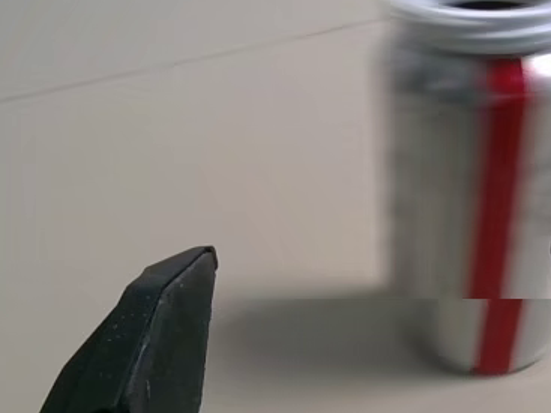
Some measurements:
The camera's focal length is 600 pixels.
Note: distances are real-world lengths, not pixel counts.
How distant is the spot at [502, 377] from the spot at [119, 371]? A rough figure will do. About 14 cm.
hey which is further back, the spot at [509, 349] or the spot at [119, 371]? The spot at [509, 349].
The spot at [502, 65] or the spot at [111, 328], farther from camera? The spot at [502, 65].
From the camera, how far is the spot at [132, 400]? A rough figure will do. About 8 cm.
